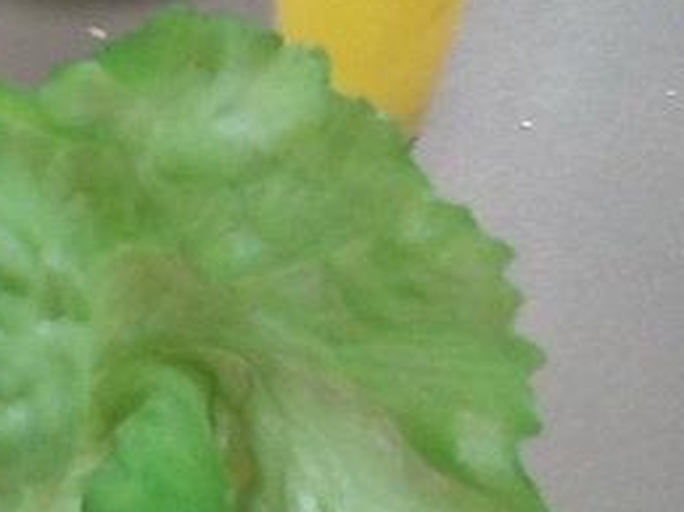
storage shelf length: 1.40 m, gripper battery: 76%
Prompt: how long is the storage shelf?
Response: the storage shelf is 1.40 m long.

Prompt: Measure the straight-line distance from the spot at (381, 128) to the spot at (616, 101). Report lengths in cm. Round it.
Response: It comes to 18cm.

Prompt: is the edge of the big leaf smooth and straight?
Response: no, the leaf's edge is jagged and wavy.

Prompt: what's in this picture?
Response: a close-up of a crinkled, leafy green that looks like lettuce, with part of a yellow object behind it on a plain greyish surface.

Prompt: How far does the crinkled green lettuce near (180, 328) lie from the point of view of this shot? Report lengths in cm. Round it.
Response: I'd say 16cm.

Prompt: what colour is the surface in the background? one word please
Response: grey

